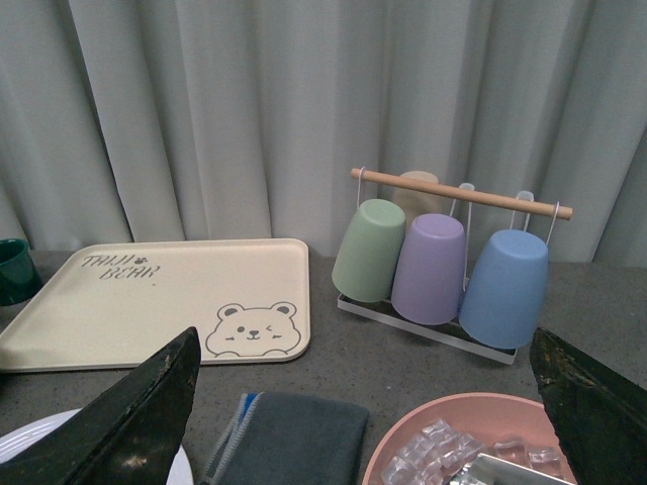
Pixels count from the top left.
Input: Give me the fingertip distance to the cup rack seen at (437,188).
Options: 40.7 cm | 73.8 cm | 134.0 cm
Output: 40.7 cm
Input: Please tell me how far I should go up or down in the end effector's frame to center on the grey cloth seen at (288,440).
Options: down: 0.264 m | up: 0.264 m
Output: down: 0.264 m
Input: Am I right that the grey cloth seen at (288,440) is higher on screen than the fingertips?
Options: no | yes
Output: no
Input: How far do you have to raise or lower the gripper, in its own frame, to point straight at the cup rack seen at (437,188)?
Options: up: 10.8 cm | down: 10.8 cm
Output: down: 10.8 cm
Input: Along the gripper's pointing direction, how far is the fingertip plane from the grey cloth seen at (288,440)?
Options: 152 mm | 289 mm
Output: 152 mm
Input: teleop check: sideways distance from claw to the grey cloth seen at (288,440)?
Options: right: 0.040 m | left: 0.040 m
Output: left: 0.040 m
